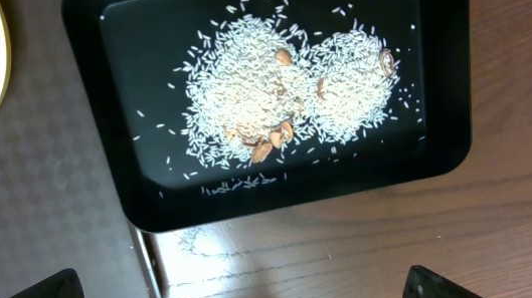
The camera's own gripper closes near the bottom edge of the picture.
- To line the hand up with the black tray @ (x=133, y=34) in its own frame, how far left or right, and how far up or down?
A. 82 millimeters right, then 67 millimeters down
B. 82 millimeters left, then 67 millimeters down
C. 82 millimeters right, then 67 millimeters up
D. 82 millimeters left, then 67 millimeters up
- D.
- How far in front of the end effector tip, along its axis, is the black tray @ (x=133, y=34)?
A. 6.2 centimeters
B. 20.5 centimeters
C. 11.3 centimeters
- B.
